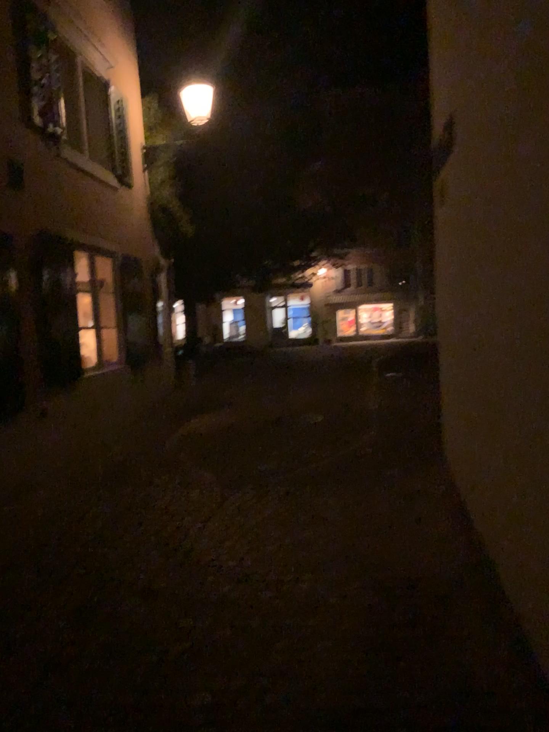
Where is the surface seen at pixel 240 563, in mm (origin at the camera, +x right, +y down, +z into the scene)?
(-194, 1203, 3586)

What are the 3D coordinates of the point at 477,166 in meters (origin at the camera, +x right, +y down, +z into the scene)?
(1.05, -0.99, 3.14)

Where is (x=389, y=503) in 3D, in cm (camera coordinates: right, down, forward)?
(83, 104, 437)

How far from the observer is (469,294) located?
357 centimetres

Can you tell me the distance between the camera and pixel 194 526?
4.25 m

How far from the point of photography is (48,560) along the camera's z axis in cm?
377

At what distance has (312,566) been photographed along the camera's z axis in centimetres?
346

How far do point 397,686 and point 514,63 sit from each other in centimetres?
242

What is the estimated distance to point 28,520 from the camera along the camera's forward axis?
14.6ft

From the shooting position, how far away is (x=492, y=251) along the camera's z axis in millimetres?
2875

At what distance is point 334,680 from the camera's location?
8.01ft

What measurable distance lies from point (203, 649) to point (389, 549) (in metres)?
1.32

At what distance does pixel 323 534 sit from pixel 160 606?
1184 mm

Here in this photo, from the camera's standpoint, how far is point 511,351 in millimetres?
2479

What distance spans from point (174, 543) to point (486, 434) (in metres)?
2.06

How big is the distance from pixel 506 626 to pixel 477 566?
556mm

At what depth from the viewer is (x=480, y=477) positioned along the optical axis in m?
3.41
